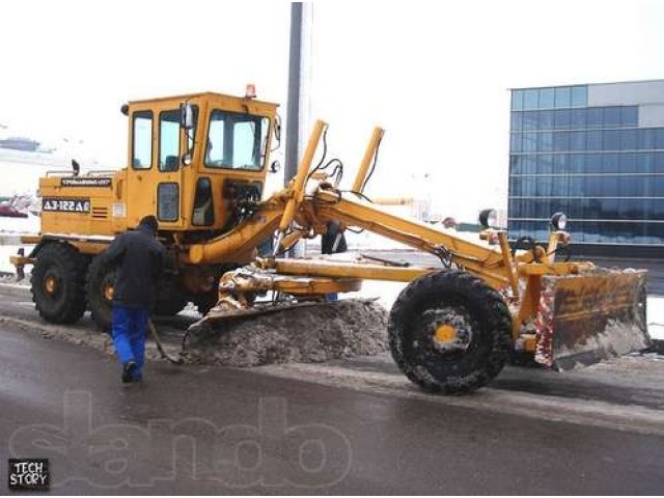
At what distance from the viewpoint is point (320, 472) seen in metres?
5.09

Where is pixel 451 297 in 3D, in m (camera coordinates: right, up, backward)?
(1.07, -0.43, -7.22)

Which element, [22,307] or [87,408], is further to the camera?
[22,307]

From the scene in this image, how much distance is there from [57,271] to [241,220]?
3.03 m

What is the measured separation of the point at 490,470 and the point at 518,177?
4172cm

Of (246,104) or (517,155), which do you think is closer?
(246,104)

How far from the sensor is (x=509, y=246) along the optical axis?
24.9 feet

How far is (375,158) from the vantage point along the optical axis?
9.59m

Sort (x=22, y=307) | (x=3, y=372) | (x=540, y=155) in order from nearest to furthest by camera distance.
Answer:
(x=3, y=372) < (x=22, y=307) < (x=540, y=155)

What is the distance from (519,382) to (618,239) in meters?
36.6

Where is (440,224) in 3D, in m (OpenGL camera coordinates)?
(1.19, 0.27, -8.82)

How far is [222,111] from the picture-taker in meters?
9.91

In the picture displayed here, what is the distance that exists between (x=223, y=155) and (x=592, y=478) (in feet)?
21.1

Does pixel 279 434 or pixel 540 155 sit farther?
pixel 540 155

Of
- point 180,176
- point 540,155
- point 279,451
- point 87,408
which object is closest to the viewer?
point 279,451

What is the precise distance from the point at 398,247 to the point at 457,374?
1350 inches

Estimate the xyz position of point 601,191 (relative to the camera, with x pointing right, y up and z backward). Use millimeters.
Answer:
(14366, 3072, -43000)

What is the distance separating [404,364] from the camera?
24.2 feet

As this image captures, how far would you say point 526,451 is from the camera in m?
5.56

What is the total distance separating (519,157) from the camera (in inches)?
1785

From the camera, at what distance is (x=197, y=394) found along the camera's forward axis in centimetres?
714

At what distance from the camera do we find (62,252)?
1123 centimetres

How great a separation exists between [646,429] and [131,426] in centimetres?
392
